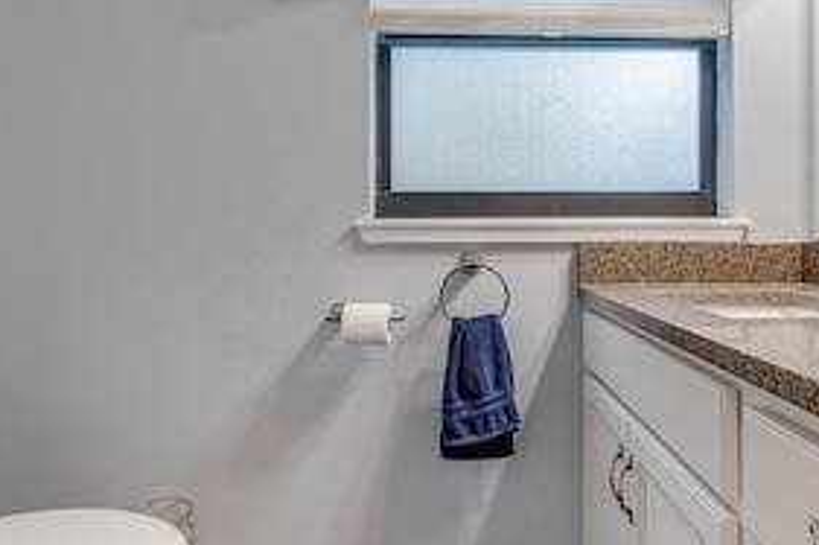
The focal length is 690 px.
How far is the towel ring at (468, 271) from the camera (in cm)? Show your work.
Opposite edges: (437, 288), (511, 288)
Real size: about 16.9 cm
Size in pixels = 511 - 437 = 74 px
Depth = focal length * real size / size in pixels = 690 * 16.9 / 74 = 157.6 cm
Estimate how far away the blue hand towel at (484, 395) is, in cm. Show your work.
Opposite edges: (479, 314), (479, 459)
Real size: about 31.3 cm
Size in pixels = 459 - 314 = 145 px
Depth = focal length * real size / size in pixels = 690 * 31.3 / 145 = 148.9 cm
